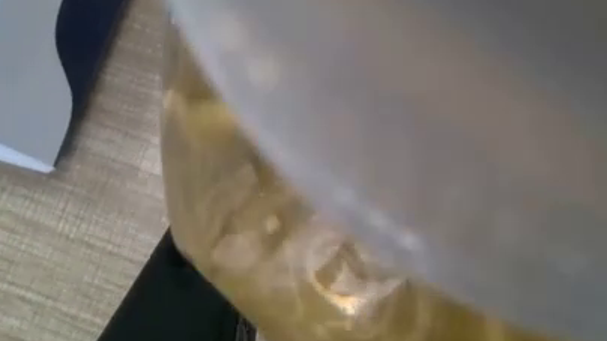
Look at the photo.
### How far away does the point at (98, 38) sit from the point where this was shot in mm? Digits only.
182

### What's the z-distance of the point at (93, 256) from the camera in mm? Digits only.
176

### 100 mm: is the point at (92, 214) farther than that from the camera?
Yes.

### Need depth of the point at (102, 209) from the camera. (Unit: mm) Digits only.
178

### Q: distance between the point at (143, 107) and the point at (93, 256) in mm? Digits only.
54

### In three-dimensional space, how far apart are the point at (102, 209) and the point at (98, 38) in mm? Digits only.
62

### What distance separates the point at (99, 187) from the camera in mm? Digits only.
180

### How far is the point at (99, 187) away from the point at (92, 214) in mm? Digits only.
10

